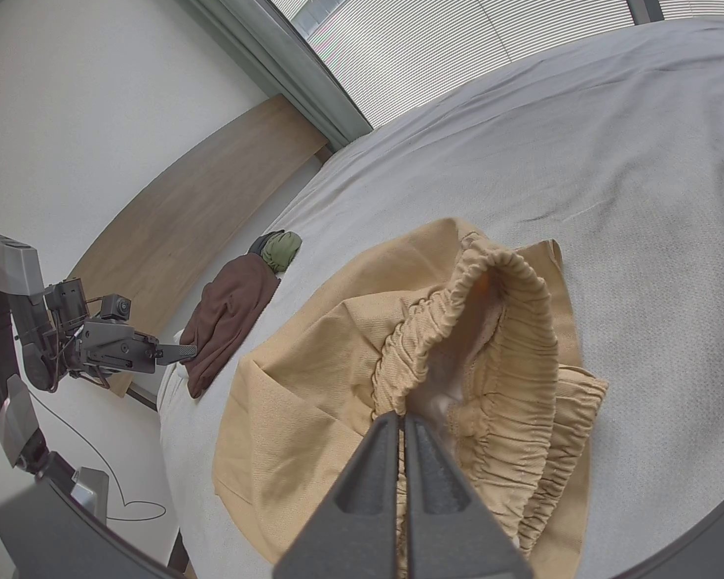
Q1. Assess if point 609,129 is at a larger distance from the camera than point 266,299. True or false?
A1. False

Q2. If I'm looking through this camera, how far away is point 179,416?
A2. About 46.5 cm

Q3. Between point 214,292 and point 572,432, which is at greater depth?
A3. Point 214,292

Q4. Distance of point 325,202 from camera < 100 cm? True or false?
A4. True

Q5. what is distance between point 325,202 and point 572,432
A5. About 68.1 cm

